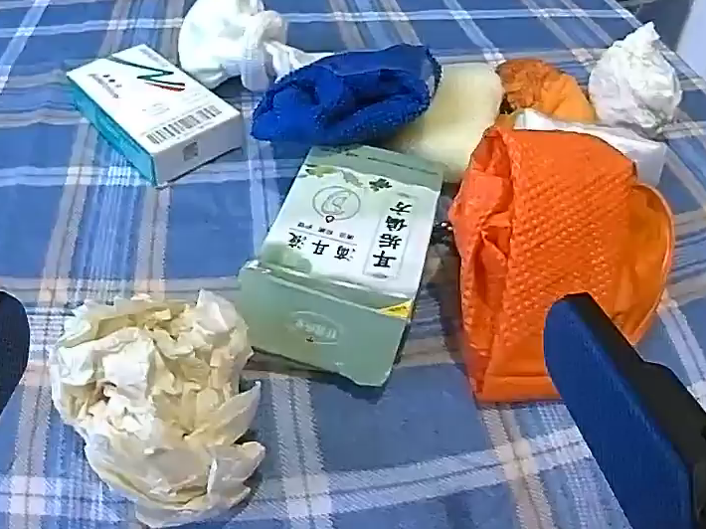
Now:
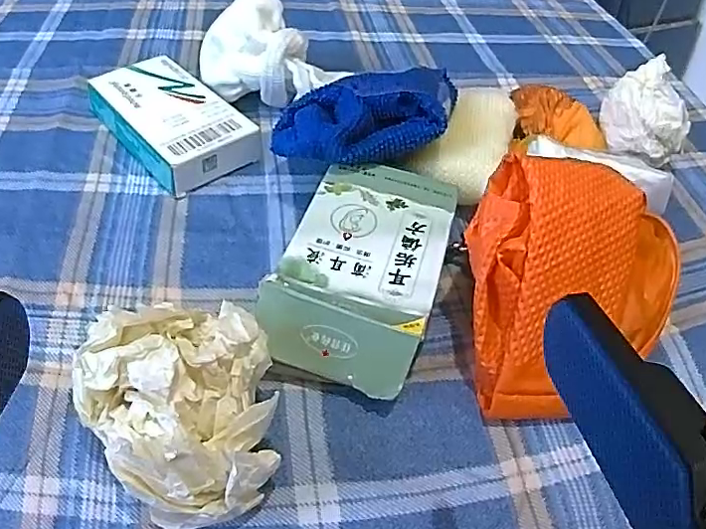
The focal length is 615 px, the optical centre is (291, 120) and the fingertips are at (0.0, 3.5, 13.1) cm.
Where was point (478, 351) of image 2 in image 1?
[468, 333]
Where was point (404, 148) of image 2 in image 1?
[386, 127]
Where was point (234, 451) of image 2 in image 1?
[215, 445]
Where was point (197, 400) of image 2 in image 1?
[177, 393]
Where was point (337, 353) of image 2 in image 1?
[322, 340]
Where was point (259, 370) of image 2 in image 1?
[239, 360]
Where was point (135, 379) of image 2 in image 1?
[112, 373]
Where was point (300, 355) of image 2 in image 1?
[286, 343]
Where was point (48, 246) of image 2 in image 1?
[31, 242]
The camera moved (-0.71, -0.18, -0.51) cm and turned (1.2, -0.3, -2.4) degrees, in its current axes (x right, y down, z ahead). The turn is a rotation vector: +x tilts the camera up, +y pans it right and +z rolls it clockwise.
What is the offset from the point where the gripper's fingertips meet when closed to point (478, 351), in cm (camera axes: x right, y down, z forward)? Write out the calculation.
Match in image 1: (468, 333)
Lens distortion: too large to triangulate
Depth ≈ 19.2 cm
Right of the camera ≈ 6.4 cm
Down from the camera ≈ 7.9 cm
Offset = (right, down, depth) − fingertips = (6.4, 7.9, 19.2) − (0.0, 3.5, 13.1) = (6.4, 4.4, 6.1) cm
Would closing now pinch that exact spot? no
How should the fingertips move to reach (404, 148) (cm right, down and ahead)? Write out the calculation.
Match in image 1: (386, 127)
Lens distortion: small
Corrected for the turn = (386, 127) rotated by (-1.2, 0.3, 2.4) degrees = (389, 144)
Shift in x = 389 − 404 = -15 px
Pixels from centre = 389 − 291 = 98 px
Depth = (focal length × move right − pixels from centre × move ahead) ÷ shift = (615 × (-0.71) − 98 × (-0.51)) ÷ (-15) = (-436.65 − (-49.98)) ÷ (-15) = -386.67 ÷ (-15) = 25.8 cm
Right of the camera = (x − centre x) × depth ÷ focal length = (404 − 291) × 25.8 ÷ 615 = 4.7 cm
Down from the camera = (y − centre y) × depth ÷ focal length = (148 − 120) × 25.8 ÷ 615 = 1.2 cm
Offset = (right, down, depth) − fingertips = (4.7, 1.2, 25.8) − (0.0, 3.5, 13.1) = (4.7, -2.3, 12.7) cm
Would closing now pinch that exact spot? no
